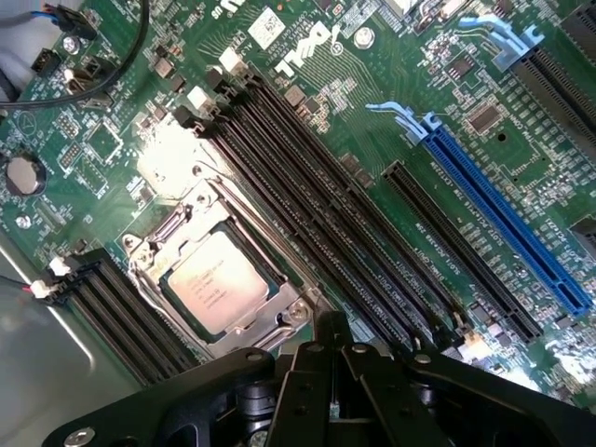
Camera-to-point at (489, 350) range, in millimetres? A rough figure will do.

139

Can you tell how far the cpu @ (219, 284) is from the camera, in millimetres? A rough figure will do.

175

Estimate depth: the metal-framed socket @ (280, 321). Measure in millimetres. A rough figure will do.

173

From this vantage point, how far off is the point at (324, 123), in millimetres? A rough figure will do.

157

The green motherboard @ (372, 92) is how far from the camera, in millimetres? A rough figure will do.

149

